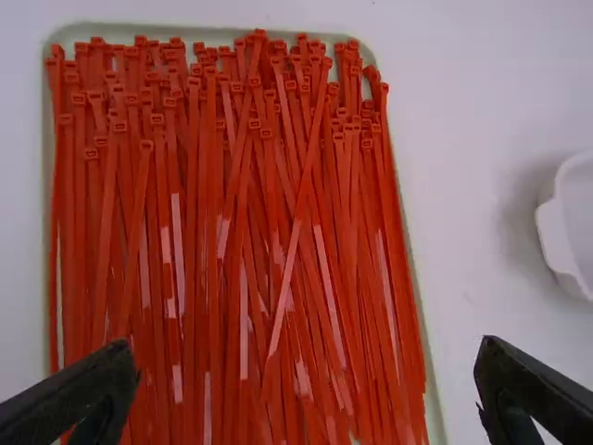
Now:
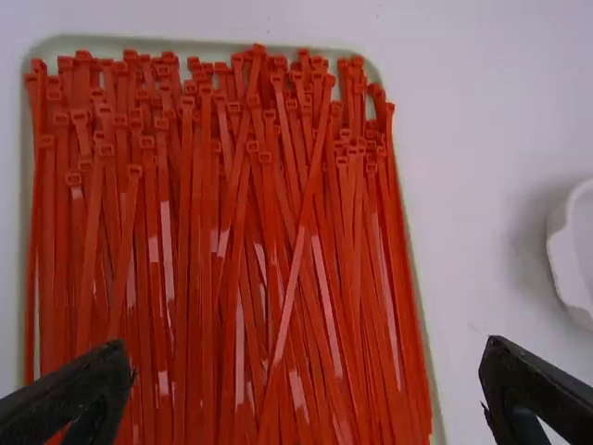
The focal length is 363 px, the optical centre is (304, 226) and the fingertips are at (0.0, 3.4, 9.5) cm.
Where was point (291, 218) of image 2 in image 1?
[291, 190]
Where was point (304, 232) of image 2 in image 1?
[303, 204]
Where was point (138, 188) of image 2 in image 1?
[149, 161]
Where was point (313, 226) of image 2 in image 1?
[312, 199]
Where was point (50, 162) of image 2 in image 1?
[69, 139]
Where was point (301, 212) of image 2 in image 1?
[300, 185]
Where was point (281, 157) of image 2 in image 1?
[281, 134]
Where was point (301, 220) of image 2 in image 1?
[300, 192]
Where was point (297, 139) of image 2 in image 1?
[296, 117]
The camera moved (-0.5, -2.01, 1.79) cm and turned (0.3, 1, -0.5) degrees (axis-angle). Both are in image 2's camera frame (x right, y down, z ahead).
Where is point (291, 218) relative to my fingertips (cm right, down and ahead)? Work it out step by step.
In image 1: (291, 190)
Lens distortion: small
Without the rotation = (291, 190) rotated by (-0.3, -1, 0.5) degrees = (285, 192)
Shift in y = 192 - 218 = -26 px
Pixels from centre = 192 - 226 = -34 px
Depth = (focal length * move down - pixels from centre * move ahead) / shift = (363 * (-2.01) - (-34) * 1.79) / (-26) = (-729.63 - (-60.86)) / (-26) = -668.77 / (-26) = 25.7 cm
Right of the camera = (x - centre x) * depth / focal length = (291 - 304) * 25.7 / 363 = -0.9 cm
Down from the camera = (y - centre y) * depth / focal length = (218 - 226) * 25.7 / 363 = -0.6 cm
Offset = (right, down, depth) - fingertips = (-0.9, -0.6, 25.7) - (0.0, 3.4, 9.5) = (-0.9, -4.0, 16.2) cm
Would the fingertips close on that exact spot? no
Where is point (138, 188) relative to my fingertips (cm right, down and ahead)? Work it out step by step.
In image 1: (149, 161)
Lens distortion: small
Without the rotation = (149, 161) rotated by (-0.3, -1, 0.5) degrees = (142, 161)
Shift in y = 161 - 188 = -27 px
Pixels from centre = 161 - 226 = -65 px
Depth = (focal length * move down - pixels from centre * move ahead) / shift = (363 * (-2.01) - (-65) * 1.79) / (-27) = (-729.63 - (-116.35)) / (-27) = -613.28 / (-27) = 22.7 cm
Right of the camera = (x - centre x) * depth / focal length = (138 - 304) * 22.7 / 363 = -10.4 cm
Down from the camera = (y - centre y) * depth / focal length = (188 - 226) * 22.7 / 363 = -2.4 cm
Offset = (right, down, depth) - fingertips = (-10.4, -2.4, 22.7) - (0.0, 3.4, 9.5) = (-10.4, -5.8, 13.2) cm
Would the fingertips close on that exact spot? no
